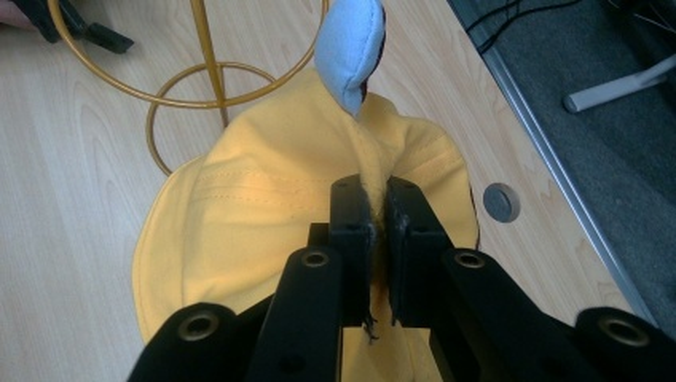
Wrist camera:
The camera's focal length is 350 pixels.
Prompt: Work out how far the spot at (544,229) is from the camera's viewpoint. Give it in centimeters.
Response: Roughly 41.7 cm from the viewpoint.

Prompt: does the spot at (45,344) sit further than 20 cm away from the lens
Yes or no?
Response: Yes

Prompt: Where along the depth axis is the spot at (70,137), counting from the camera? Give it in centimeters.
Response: Maybe 34.3 cm.

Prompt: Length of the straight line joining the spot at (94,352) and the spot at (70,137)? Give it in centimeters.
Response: Looks like 20.7 cm.

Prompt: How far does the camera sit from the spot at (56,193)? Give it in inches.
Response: The camera is 12.9 in from the spot at (56,193).

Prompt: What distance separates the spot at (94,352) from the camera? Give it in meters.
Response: Approximately 0.298 m.

